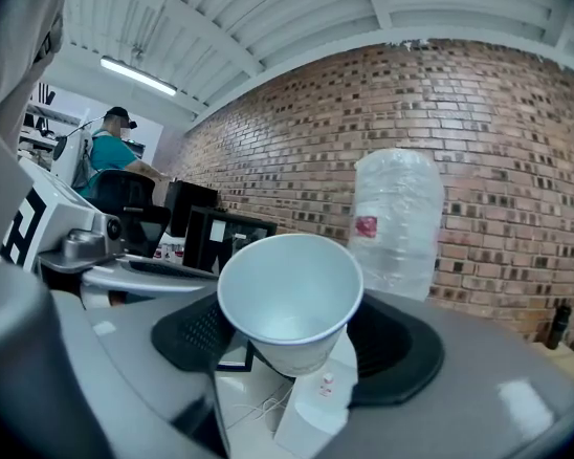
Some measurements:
| which farther the cup at (x=290, y=299) vs the surface at (x=250, y=157) | the surface at (x=250, y=157) |
| which farther the surface at (x=198, y=175) vs the surface at (x=305, y=85) | the surface at (x=198, y=175) |
| which farther the surface at (x=313, y=129) vs the surface at (x=179, y=131) | the surface at (x=179, y=131) |
